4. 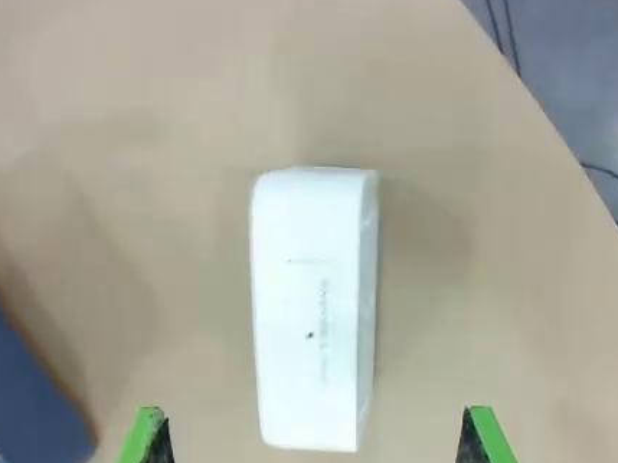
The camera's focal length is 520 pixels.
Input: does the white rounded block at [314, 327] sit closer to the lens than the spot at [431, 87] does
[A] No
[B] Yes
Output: B
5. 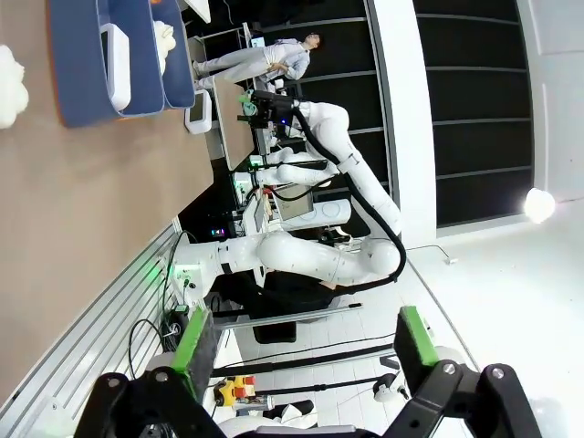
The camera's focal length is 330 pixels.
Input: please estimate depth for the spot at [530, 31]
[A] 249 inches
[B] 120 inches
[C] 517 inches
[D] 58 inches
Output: B
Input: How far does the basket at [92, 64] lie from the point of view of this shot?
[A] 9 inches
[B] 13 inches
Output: B
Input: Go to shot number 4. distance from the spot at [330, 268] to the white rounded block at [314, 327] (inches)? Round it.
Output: 1 inch
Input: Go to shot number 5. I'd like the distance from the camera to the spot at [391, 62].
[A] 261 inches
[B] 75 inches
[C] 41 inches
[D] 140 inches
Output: D
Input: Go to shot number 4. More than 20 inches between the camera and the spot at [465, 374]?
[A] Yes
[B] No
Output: B
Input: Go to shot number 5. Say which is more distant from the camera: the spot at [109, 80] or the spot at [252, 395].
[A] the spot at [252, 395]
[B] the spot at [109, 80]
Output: A
